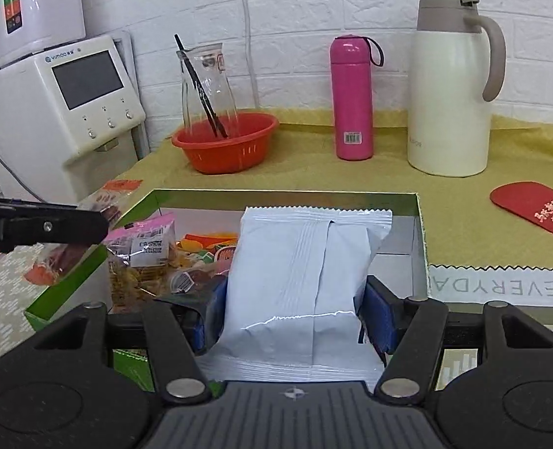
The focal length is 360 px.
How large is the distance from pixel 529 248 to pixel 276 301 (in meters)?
0.328

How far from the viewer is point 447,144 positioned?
46.8cm

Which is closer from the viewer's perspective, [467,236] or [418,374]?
[418,374]

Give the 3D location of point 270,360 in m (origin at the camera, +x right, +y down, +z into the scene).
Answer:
(-0.003, 0.047, 0.119)

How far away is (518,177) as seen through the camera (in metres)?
0.450

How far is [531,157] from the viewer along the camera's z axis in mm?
496

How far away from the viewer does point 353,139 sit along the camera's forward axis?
1.849 feet

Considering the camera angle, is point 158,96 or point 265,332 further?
point 158,96

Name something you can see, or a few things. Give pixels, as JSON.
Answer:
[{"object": "white foil snack bag", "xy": [305, 276]}, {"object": "water dispenser", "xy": [60, 99]}]

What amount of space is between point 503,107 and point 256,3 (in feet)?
1.559

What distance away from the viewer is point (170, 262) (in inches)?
11.84

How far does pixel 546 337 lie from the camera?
62 millimetres

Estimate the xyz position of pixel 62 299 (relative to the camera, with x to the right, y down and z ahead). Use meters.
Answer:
(-0.180, 0.067, 0.265)

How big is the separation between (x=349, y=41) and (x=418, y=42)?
0.357ft

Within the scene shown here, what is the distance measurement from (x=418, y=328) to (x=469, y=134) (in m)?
0.466

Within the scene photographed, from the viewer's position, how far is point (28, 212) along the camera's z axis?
12.9cm

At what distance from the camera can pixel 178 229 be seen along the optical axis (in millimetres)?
409
